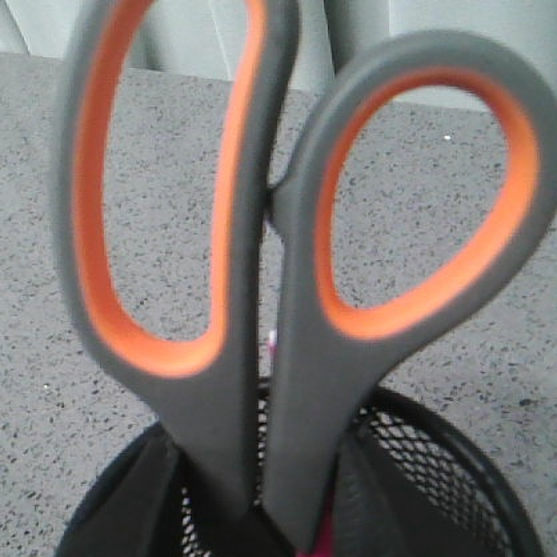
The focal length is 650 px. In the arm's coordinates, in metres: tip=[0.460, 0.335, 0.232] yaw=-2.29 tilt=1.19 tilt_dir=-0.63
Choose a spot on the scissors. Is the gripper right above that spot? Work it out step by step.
Scissors: pixel (337, 347)
Where the gripper would land: (264, 483)
Gap right in the picture ≈ 0.018 m
Gap up in the picture ≈ 0.009 m
Picture right, in the arm's axes = (cos(yaw), sin(yaw)) = (cos(-2.29), sin(-2.29)) = (-0.659, -0.752)
Picture up, in the arm's axes = (-sin(yaw), cos(yaw)) = (0.752, -0.659)
Move = gap right × picture right + gap up × picture up = 0.018 × (-0.659, -0.752) + 0.009 × (0.752, -0.659) = (-0.005, -0.019) m
New position = tip + move = (0.460, 0.335) + (-0.005, -0.019) = (0.455, 0.316) m
Length of the move = √((-0.005)² + (-0.019)²) = 0.01965 m
Lined up (within 0.02 m)? 0.01965 < 0.02, so yes
